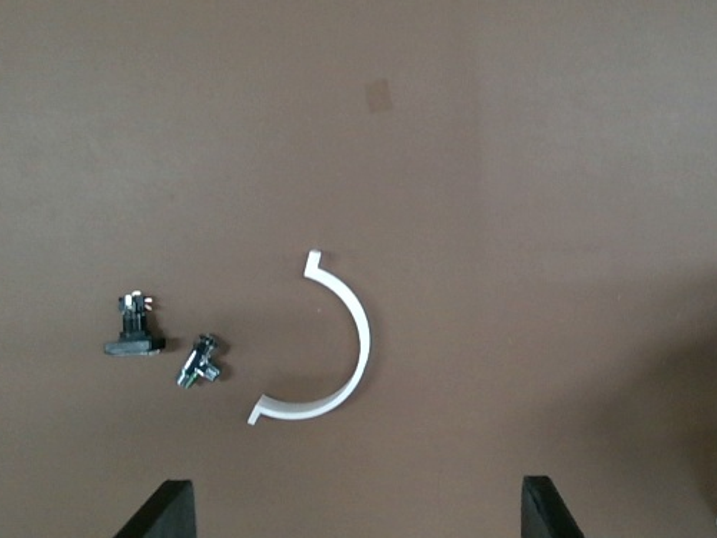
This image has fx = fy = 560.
depth at the surface at (377,266)	57 centimeters
the surface at (706,211) camera range	52 centimeters
camera-to-surface at (493,415) distance	57 centimeters
the surface at (574,480) depth value	57 centimeters
depth reading for the surface at (551,258)	55 centimeters
